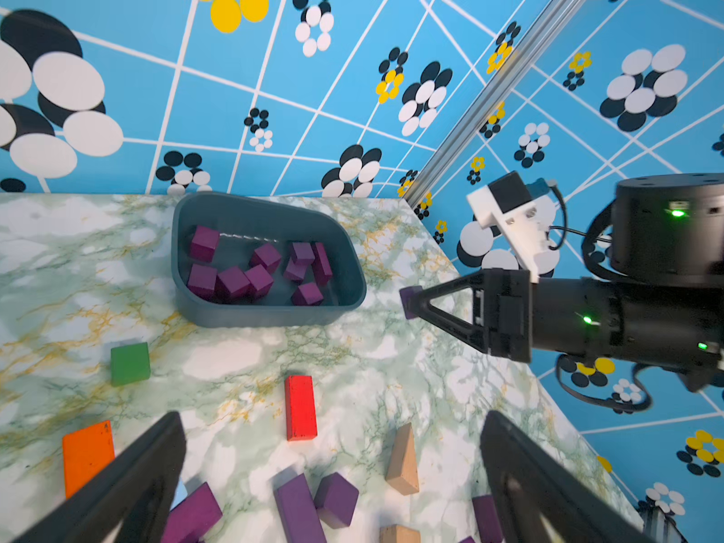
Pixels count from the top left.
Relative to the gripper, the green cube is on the left.
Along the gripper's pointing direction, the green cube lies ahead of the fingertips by 0.15 m.
